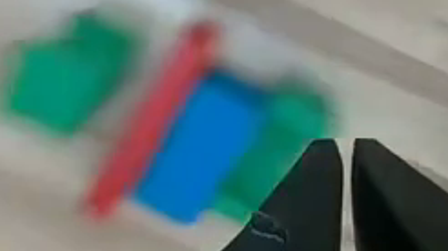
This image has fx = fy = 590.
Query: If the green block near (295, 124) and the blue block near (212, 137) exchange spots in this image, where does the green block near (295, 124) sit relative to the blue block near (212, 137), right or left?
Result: left
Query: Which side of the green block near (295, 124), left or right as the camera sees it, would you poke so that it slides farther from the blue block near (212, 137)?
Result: left
